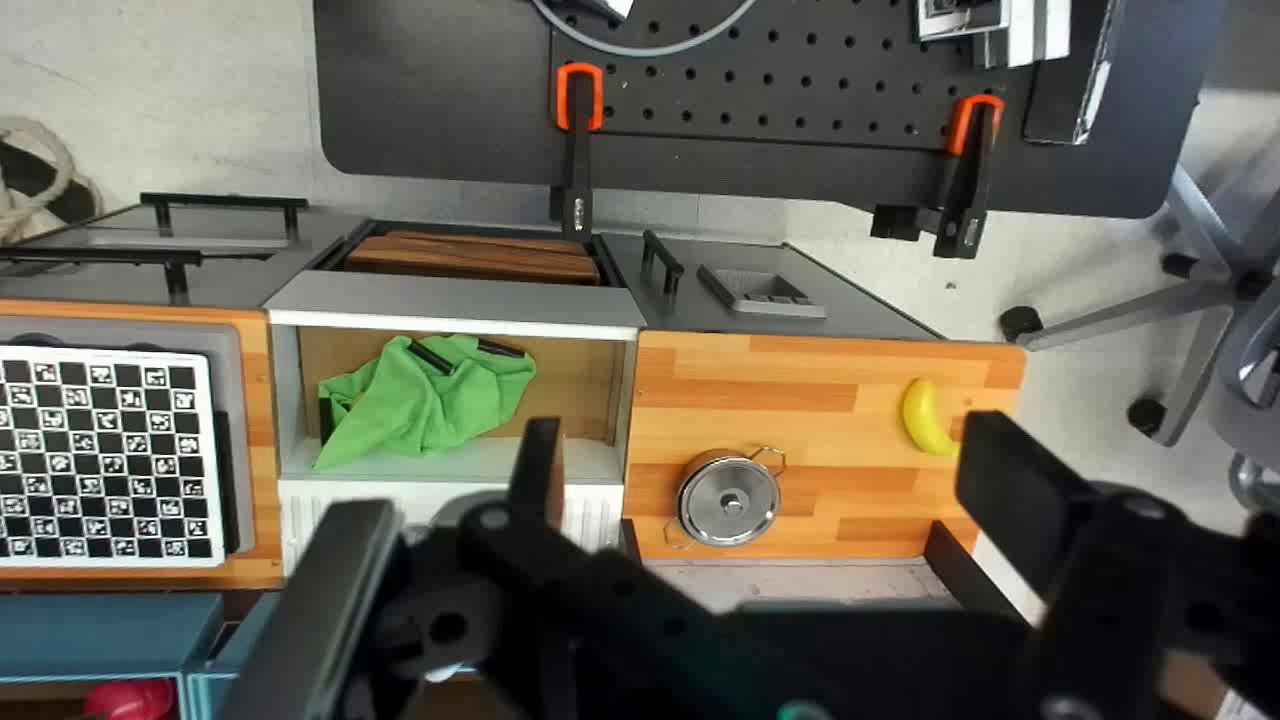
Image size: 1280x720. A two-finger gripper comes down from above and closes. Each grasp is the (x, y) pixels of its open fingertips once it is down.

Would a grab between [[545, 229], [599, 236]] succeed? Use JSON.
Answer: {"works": false, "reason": "slips"}

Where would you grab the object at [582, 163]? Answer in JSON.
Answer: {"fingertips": [[548, 153], [603, 154]]}

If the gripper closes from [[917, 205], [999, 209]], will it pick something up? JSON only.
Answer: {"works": true}

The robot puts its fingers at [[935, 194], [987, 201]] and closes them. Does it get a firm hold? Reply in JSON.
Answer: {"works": true}

